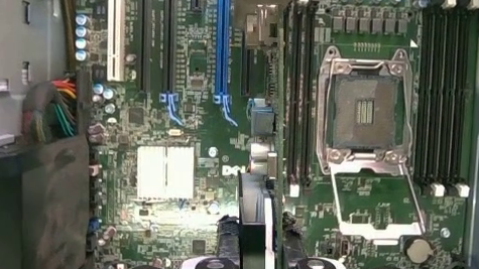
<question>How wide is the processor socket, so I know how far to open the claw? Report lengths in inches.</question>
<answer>My estimate is 2.9 in.</answer>
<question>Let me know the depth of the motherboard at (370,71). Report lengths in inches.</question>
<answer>That's 12.4 in.</answer>
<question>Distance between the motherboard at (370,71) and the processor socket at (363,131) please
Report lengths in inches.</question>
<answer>My estimate is 1.9 in.</answer>
